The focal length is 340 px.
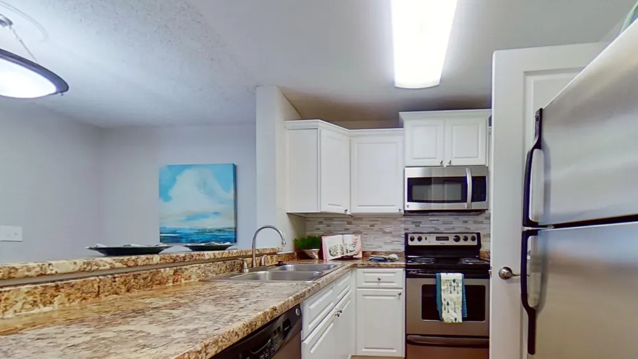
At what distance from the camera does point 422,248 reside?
275 centimetres

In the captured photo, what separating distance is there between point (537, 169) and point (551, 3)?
49.0 inches

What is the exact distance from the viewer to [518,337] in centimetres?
132

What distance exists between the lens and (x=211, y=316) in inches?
35.0

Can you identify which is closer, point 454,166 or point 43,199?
point 454,166

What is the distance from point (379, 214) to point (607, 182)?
2.66m

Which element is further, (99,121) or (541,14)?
(99,121)

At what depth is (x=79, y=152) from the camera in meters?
4.74

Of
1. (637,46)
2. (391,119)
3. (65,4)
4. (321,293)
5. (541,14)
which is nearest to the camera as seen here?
(637,46)

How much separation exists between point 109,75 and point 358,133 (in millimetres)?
2087

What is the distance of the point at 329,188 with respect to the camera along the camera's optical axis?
3.23 m

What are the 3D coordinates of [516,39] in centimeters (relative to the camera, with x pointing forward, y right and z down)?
(220, 133, -86)

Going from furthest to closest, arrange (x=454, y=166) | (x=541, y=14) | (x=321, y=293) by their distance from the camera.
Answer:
(x=454, y=166), (x=541, y=14), (x=321, y=293)

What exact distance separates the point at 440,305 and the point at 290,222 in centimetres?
159

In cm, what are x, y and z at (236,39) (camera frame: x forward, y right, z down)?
(255, -44, -83)

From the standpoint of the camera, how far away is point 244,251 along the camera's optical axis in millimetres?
2245

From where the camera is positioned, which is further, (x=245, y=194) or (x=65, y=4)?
(x=245, y=194)

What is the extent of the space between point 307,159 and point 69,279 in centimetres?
229

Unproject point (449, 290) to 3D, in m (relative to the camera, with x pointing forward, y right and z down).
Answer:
(2.36, 1.04, 0.87)

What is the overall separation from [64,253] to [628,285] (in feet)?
16.7

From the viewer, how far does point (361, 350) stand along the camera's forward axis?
8.49 ft

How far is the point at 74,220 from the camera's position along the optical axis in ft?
15.0

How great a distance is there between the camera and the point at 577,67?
142 centimetres
